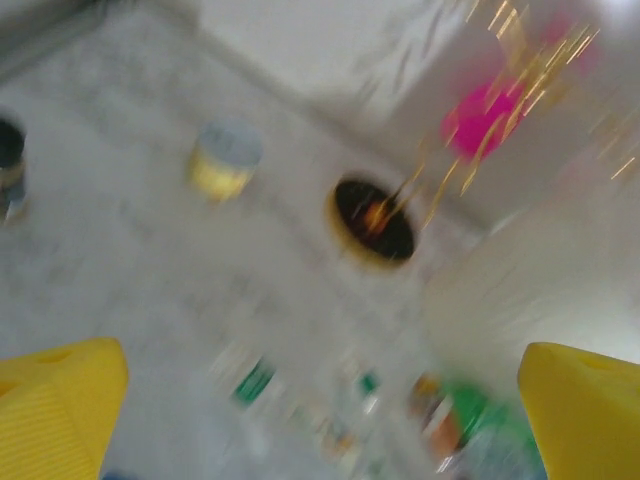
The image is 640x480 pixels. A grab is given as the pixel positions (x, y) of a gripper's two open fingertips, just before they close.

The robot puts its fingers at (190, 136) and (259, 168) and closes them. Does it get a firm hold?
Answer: Yes

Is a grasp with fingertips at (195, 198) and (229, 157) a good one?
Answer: No

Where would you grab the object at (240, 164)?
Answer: [[187, 142], [257, 179]]

